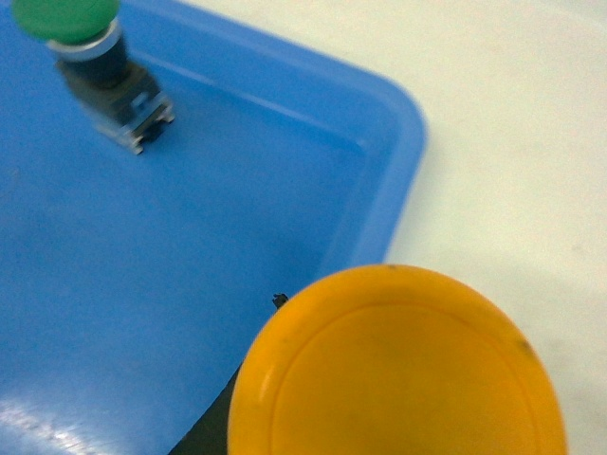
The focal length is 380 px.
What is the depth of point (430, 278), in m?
0.07
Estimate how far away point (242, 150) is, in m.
0.21
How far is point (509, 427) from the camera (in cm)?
6.2
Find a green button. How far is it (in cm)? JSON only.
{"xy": [64, 21], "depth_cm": 13.9}
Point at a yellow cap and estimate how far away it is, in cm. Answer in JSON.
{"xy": [386, 359], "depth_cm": 6.7}
